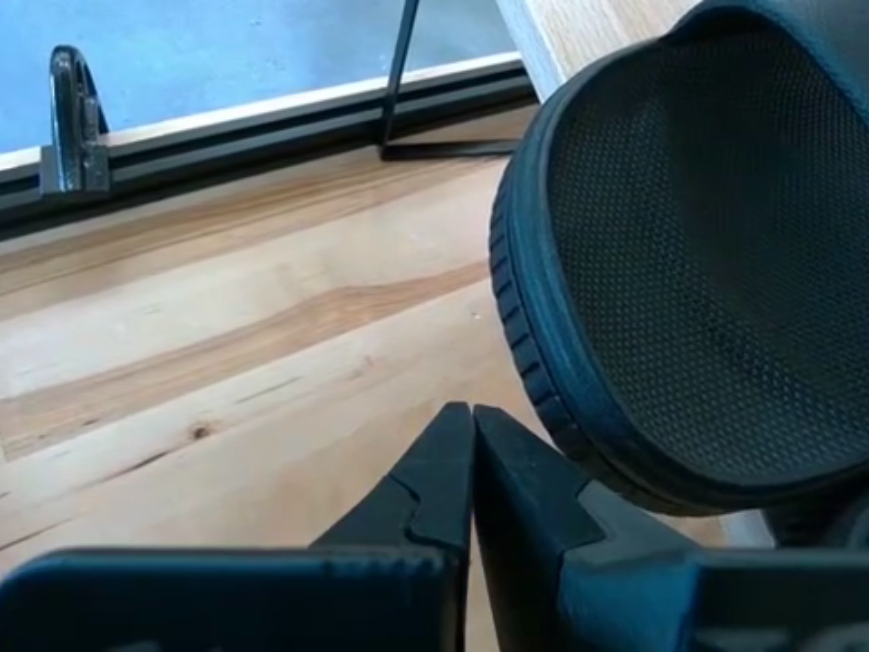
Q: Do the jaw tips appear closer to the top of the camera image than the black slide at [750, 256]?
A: No
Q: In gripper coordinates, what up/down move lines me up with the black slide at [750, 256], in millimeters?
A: Up 31 millimeters
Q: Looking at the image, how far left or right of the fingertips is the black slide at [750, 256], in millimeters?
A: Right 50 millimeters
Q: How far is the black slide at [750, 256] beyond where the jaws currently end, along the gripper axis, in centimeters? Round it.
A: About 1 centimeter
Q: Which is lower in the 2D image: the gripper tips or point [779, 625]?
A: Point [779, 625]
